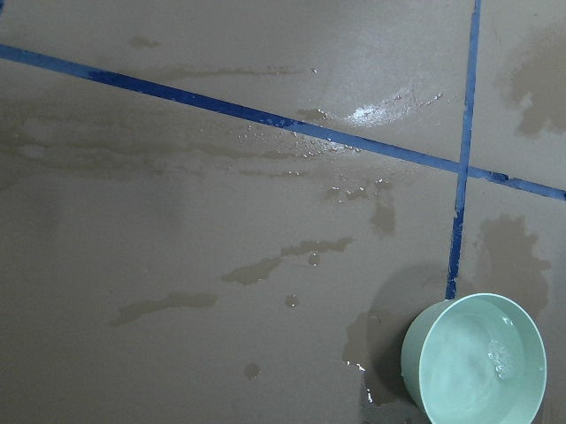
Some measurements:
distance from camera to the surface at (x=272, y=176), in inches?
13.0 in
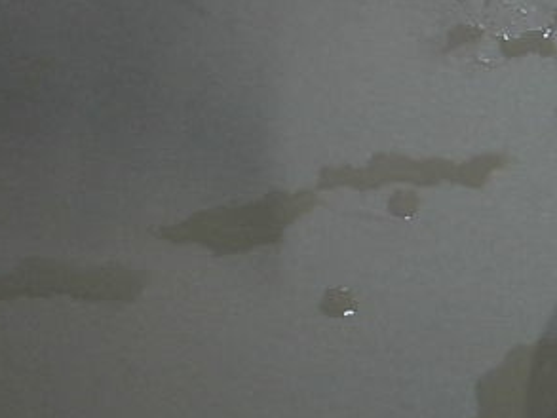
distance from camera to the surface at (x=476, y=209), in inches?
11.1 in
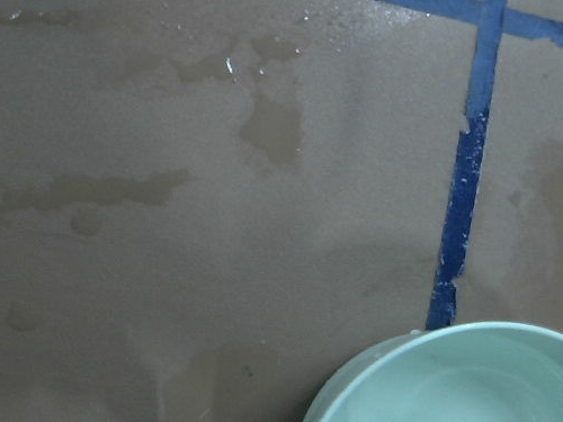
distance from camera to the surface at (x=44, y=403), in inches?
6.7 in
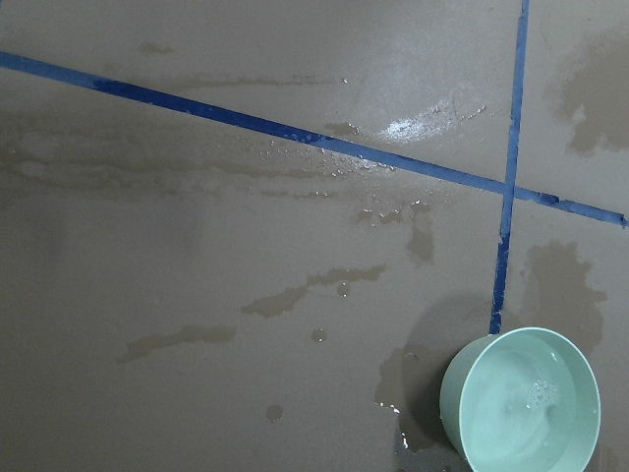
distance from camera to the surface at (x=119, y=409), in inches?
11.3 in
